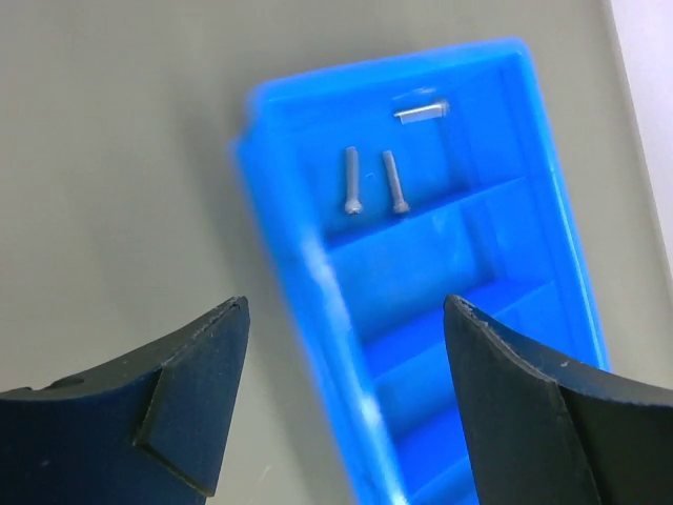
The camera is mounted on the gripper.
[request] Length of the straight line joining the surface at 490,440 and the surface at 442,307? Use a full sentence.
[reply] The vector from the surface at 490,440 to the surface at 442,307 has a length of 24 centimeters.
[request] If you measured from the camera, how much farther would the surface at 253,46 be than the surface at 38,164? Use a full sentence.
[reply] Seen from the camera, the surface at 253,46 lies further off than the surface at 38,164 by about 5 centimeters.
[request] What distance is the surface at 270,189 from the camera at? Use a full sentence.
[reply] The camera is separated from the surface at 270,189 by 21 centimeters.
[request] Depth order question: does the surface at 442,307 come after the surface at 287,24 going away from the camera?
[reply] Yes
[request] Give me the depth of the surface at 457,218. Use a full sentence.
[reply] From where the picture was taken, the surface at 457,218 is about 35 centimeters away.
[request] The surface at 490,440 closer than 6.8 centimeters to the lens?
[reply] No
